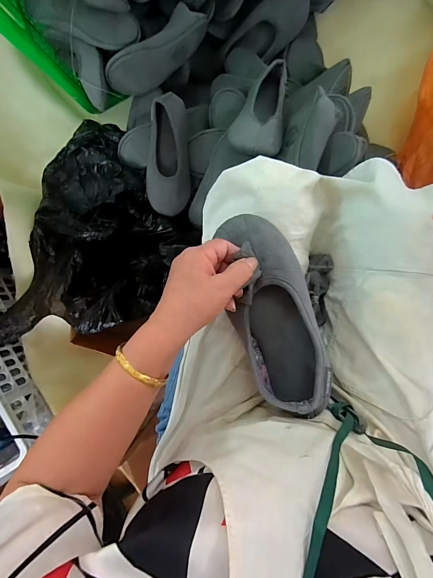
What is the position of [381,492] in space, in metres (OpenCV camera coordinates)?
(0.125, 0.154, 0.251)

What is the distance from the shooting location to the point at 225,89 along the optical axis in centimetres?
67.8

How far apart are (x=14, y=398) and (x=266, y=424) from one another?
2.123ft

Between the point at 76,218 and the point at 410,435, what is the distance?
2.205 ft

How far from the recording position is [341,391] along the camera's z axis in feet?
1.308

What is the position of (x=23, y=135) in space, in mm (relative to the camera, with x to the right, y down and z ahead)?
(-583, -464, 938)

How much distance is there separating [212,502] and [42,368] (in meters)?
0.704

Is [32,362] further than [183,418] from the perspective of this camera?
Yes

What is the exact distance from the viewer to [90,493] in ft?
0.988

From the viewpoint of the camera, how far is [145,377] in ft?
0.994

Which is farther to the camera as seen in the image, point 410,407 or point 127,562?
point 410,407

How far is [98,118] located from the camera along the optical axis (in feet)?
2.962

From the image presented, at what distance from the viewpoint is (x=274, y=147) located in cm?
54.6

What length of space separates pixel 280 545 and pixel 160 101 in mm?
680

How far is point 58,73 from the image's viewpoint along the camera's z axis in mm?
707

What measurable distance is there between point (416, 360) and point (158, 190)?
559mm

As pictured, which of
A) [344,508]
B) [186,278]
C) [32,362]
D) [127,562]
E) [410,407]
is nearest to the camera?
[127,562]

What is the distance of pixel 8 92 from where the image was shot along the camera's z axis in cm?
92.6

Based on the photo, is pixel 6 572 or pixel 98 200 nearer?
pixel 6 572

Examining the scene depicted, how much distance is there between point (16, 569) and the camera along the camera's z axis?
211 mm

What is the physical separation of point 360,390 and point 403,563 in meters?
0.208

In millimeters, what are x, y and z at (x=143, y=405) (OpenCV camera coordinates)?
(-73, 115, 321)

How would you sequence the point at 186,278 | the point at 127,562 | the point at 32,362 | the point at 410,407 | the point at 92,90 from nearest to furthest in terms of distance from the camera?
the point at 127,562
the point at 186,278
the point at 410,407
the point at 92,90
the point at 32,362
